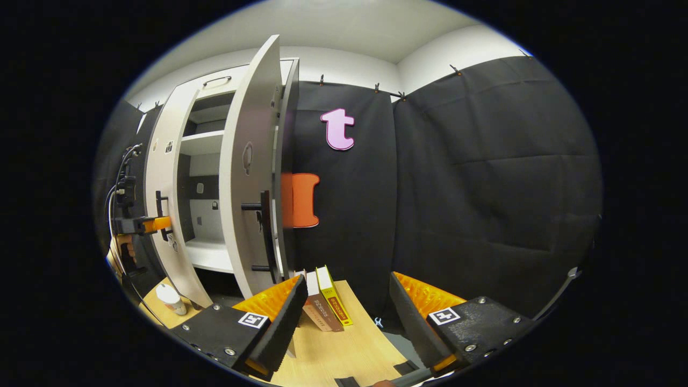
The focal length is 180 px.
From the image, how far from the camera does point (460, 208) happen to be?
33.9 cm

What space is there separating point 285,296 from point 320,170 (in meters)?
0.396

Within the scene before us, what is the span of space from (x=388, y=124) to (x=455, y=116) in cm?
23.6

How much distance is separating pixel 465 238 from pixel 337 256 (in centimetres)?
35.6

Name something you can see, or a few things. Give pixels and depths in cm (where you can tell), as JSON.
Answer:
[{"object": "wooden floor", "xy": [349, 349]}, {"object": "black cloth wall", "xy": [483, 187], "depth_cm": 28.1}, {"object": "small white bottle", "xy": [171, 298]}]

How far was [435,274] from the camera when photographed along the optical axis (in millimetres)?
387

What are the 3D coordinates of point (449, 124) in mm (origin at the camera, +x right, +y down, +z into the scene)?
(269, -213, 350)

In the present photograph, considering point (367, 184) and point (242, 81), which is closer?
point (242, 81)

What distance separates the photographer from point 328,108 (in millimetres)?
452

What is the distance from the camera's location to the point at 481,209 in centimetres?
28.6

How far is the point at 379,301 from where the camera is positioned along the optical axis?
1.789 feet

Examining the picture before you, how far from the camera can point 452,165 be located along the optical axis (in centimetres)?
35.9

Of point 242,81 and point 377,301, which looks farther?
point 377,301

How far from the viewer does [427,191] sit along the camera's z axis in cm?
44.0

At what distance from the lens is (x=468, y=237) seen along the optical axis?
0.310 m

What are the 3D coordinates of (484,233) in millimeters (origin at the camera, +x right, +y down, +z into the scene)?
(300, 88, 274)

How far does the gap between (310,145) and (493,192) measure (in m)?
0.466

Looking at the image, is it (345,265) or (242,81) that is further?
(345,265)
